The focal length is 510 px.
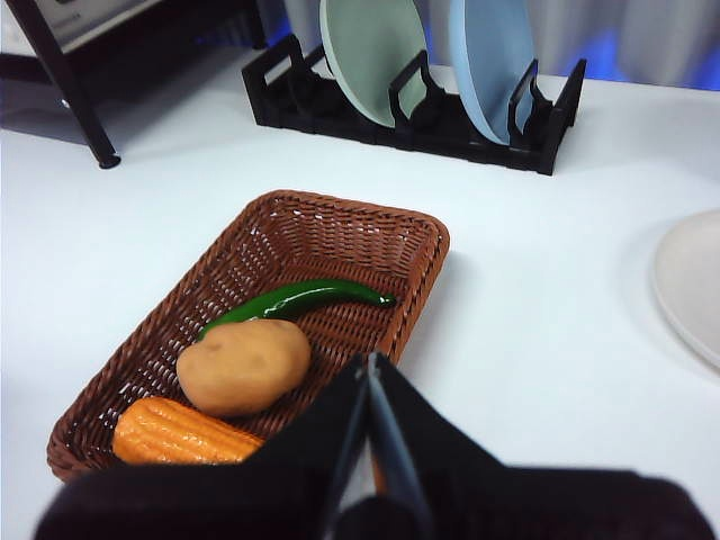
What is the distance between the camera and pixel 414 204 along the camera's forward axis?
57.6 centimetres

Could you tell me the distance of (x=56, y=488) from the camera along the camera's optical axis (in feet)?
1.226

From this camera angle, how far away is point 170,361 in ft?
1.331

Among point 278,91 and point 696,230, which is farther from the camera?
point 278,91

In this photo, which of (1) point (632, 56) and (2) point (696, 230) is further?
(1) point (632, 56)

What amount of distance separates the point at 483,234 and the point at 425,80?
0.286 meters

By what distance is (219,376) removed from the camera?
34.6 centimetres

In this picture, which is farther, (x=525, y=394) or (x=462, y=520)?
(x=525, y=394)

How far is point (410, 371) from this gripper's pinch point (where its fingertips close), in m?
0.301

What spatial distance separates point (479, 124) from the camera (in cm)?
55.6

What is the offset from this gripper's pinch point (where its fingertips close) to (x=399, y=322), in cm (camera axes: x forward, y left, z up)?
(24.3, -2.1, -0.9)

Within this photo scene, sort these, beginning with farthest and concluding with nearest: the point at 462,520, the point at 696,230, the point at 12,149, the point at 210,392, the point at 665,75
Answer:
the point at 12,149
the point at 665,75
the point at 696,230
the point at 210,392
the point at 462,520

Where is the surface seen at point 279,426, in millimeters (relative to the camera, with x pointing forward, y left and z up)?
(377, 66, -118)

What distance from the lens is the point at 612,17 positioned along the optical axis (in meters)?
0.682

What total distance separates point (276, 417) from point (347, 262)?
0.172 m

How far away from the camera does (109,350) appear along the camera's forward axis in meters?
0.467

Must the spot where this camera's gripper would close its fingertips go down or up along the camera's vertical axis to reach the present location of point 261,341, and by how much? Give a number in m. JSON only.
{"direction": "down", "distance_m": 0.023}

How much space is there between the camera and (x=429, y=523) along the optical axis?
0.069 m

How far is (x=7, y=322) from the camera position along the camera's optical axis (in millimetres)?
507

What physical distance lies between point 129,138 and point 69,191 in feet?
0.435

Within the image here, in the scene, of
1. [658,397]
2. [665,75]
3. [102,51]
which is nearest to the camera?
[658,397]

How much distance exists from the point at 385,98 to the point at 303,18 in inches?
12.15

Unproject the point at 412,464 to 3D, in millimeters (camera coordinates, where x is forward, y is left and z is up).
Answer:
(80, -7, -31)

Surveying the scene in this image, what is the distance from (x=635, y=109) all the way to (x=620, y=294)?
340 millimetres

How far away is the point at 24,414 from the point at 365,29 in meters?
0.552

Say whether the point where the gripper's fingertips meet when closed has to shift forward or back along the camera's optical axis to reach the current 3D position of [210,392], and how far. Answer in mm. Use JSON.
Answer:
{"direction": "forward", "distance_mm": 222}

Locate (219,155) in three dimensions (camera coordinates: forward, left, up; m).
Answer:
(0.695, 0.204, 0.154)
